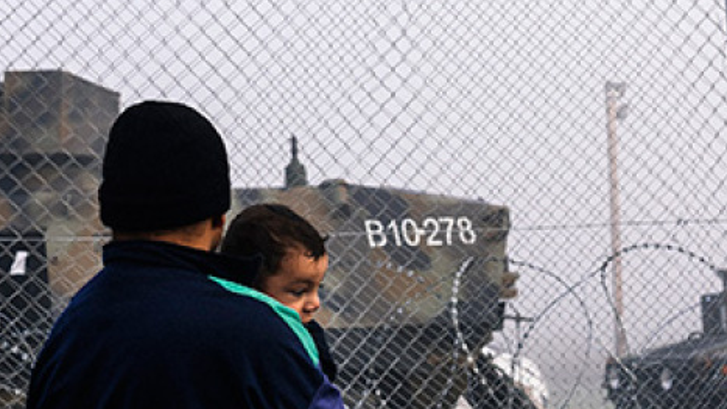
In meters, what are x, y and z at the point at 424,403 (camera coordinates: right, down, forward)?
(0.31, 1.04, 7.88)

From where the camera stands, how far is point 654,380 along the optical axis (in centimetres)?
736

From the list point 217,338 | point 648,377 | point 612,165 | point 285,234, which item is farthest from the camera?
point 648,377

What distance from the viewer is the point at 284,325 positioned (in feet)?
6.76

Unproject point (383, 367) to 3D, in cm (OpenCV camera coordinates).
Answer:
(10, 83, 768)

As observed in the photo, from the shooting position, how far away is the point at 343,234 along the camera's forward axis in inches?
278

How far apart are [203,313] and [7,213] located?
18.3 ft

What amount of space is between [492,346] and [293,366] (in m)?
4.40

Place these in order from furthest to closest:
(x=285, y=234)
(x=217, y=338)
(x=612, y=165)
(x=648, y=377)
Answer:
(x=648, y=377), (x=612, y=165), (x=285, y=234), (x=217, y=338)

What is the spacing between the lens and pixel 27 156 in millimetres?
7302

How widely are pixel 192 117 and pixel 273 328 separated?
362 mm

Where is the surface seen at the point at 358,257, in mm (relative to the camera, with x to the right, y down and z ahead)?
(-26, 276, 7845)

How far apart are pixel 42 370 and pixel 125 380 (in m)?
0.27

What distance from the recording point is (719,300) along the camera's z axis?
6211mm

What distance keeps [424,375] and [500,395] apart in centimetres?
42

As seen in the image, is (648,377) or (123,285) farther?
(648,377)

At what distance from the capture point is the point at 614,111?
4.96m

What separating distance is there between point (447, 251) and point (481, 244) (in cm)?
19

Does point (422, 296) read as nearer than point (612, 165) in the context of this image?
No

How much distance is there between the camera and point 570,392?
5305 millimetres

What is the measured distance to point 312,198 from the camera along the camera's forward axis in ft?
24.4

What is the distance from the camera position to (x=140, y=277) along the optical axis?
6.97ft
